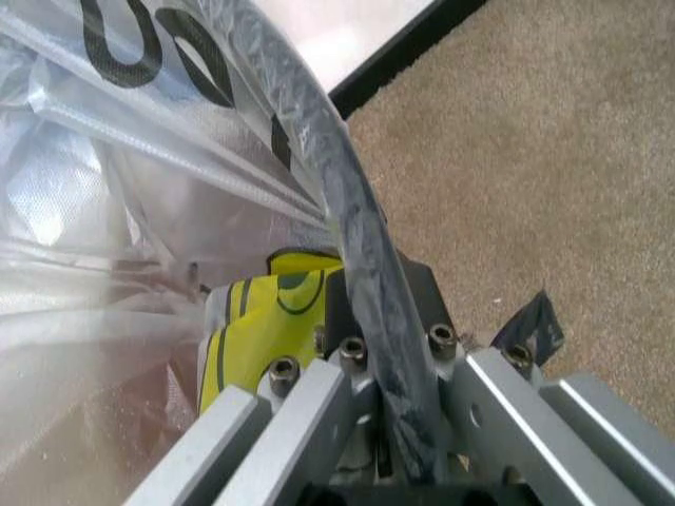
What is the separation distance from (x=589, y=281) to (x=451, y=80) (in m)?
0.260

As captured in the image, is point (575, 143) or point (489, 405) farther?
point (575, 143)

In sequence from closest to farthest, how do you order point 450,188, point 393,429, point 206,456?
point 206,456 < point 393,429 < point 450,188

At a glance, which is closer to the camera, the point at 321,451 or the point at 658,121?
the point at 321,451

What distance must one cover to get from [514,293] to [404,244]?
134 mm

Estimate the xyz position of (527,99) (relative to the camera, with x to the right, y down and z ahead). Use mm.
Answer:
(244, -148, 430)

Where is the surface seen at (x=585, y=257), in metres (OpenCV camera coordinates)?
(0.266, 0.001, 0.360)

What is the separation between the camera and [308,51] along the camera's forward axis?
17.29 inches

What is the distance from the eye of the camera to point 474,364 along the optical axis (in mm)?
80

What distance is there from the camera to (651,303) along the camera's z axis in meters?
0.327

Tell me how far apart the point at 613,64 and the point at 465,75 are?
165mm

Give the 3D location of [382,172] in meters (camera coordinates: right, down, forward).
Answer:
(0.067, -0.089, 0.484)

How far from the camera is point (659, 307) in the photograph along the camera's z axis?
1.063 ft

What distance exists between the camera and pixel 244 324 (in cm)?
13.1

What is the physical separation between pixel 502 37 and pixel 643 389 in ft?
1.168

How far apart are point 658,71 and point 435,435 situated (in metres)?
0.482

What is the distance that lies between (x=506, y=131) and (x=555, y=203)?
0.092 m

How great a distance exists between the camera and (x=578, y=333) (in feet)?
1.130

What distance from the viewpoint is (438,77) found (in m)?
0.487

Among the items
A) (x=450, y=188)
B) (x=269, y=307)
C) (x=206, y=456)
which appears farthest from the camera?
(x=450, y=188)

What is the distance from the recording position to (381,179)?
0.482 m

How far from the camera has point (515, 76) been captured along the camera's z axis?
0.445m

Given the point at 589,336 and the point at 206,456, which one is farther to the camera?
the point at 589,336
